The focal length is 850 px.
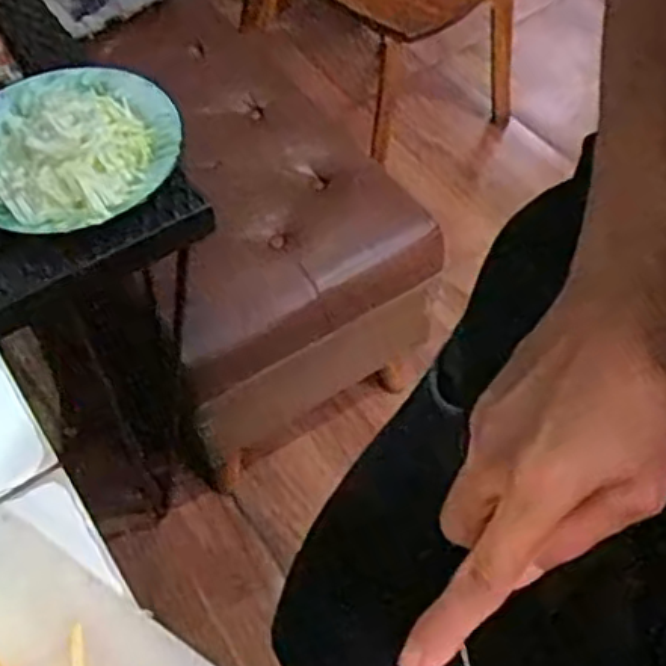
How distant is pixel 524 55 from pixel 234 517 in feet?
4.356

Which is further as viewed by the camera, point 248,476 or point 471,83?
point 471,83

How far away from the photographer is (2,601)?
37.5 centimetres

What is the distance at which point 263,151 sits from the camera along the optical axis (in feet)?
3.988

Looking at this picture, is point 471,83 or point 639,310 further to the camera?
point 471,83

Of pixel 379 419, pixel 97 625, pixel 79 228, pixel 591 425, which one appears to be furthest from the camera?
pixel 379 419

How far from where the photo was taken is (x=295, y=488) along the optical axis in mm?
1438

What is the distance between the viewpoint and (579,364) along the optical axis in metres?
0.315

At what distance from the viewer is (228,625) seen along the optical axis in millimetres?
1334

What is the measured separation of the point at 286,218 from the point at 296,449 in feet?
1.453

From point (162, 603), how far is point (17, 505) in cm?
97.0

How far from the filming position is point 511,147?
6.206 feet

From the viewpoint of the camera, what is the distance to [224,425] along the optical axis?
1.186m

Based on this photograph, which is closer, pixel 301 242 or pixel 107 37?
pixel 301 242

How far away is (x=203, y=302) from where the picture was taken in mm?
1059

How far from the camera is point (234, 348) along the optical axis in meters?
1.089

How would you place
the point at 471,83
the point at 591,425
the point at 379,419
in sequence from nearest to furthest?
the point at 591,425, the point at 379,419, the point at 471,83

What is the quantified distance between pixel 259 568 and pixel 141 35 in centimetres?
90.1

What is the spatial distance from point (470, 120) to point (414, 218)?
2.717 ft

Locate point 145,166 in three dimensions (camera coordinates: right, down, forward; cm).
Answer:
(-16.9, -15.0, 75.2)

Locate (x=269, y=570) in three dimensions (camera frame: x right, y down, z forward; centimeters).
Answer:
(-10.3, 37.6, 138.7)

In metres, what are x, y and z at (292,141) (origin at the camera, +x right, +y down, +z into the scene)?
(-0.061, -0.288, 1.261)

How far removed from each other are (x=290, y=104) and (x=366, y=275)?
378 mm
